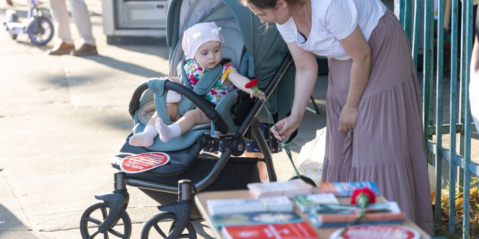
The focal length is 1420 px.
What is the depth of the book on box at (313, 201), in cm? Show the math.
Edge pixels: (296, 205), (334, 195)
Physical span ≈ 10.7 cm
Span in the image = √((334 - 296)² + (205 - 195)²) = 39 px
Distance = focal length · physical span / span in the image = 1420 · 10.7 / 39 = 389.6 cm
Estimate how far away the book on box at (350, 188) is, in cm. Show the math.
Edge pixels: (320, 189), (378, 188)
Physical span ≈ 16.0 cm
Span in the image = √((378 - 320)² + (189 - 188)²) = 58 px
Distance = focal length · physical span / span in the image = 1420 · 16.0 / 58 = 391.7 cm
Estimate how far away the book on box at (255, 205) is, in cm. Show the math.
Edge pixels: (207, 208), (292, 203)
Physical span ≈ 23.0 cm
Span in the image = √((292 - 207)² + (208 - 203)²) = 85 px
Distance = focal length · physical span / span in the image = 1420 · 23.0 / 85 = 384.2 cm
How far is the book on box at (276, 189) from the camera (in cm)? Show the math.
Edge pixels: (249, 192), (312, 186)
Physical span ≈ 17.4 cm
Span in the image = √((312 - 249)² + (192 - 186)²) = 63 px
Distance = focal length · physical span / span in the image = 1420 · 17.4 / 63 = 392.2 cm
